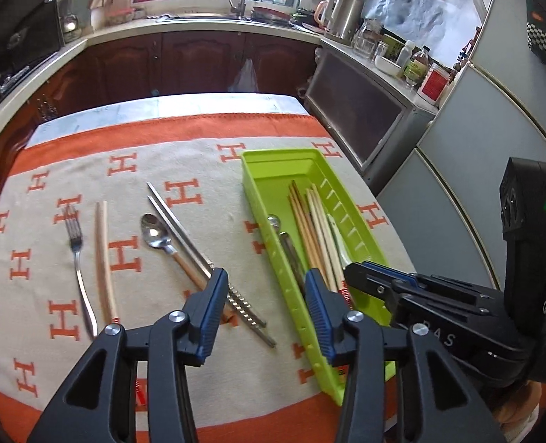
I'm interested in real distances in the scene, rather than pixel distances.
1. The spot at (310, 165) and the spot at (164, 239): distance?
About 229mm
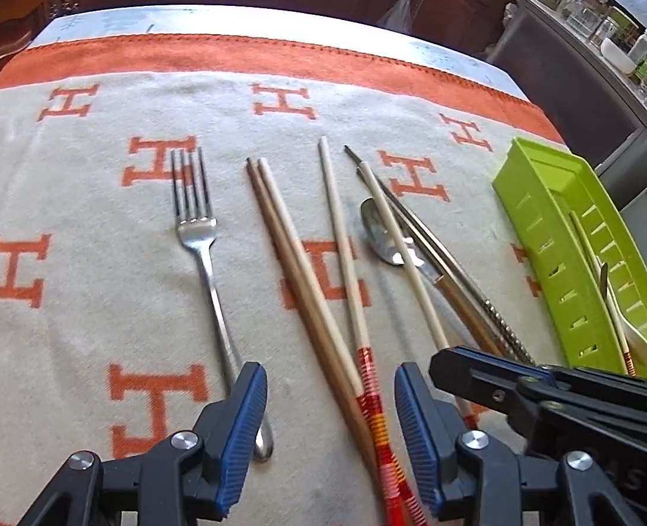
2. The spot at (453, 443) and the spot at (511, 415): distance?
About 53mm
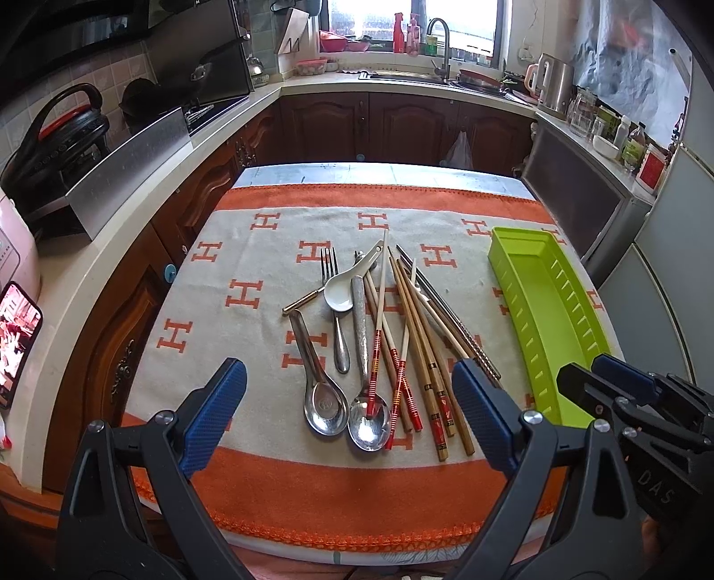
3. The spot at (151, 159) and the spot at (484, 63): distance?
About 1733mm
